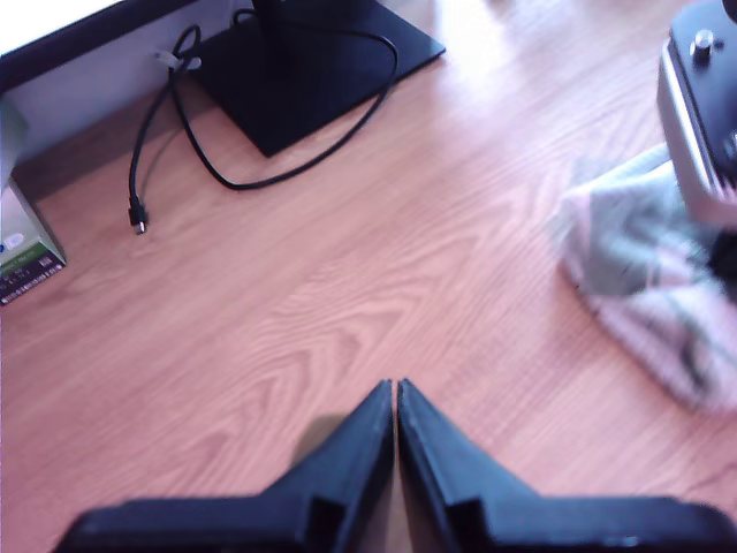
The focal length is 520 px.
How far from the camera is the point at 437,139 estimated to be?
392 millimetres

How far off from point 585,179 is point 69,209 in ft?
1.248

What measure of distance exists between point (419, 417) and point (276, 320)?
8.88 inches

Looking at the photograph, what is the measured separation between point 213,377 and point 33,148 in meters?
0.292

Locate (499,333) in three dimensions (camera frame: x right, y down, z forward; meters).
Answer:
(0.070, 0.029, 0.297)

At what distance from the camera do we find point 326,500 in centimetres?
6.6

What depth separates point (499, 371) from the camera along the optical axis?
28.4 centimetres

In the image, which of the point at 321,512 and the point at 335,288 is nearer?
the point at 321,512

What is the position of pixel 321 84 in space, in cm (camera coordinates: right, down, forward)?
(-4.5, -16.5, 43.6)

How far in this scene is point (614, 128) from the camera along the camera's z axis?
14.70 inches

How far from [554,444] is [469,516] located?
215 mm

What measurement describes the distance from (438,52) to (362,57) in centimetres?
6.5

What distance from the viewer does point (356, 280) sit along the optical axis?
1.086ft

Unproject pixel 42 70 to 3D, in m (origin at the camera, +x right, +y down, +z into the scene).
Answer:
(-0.200, -0.127, 0.313)

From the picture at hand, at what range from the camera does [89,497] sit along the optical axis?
0.905ft

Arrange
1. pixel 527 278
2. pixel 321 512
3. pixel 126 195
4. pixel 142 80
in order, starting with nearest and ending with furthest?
pixel 321 512, pixel 527 278, pixel 126 195, pixel 142 80

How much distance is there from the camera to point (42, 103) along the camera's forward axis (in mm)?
428

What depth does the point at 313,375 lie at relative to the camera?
29.9 cm

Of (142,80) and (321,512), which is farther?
(142,80)

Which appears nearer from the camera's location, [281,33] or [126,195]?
[126,195]

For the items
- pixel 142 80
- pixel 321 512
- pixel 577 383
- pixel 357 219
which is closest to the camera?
pixel 321 512

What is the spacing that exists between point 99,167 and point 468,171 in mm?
296

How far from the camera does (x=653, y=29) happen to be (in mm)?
429
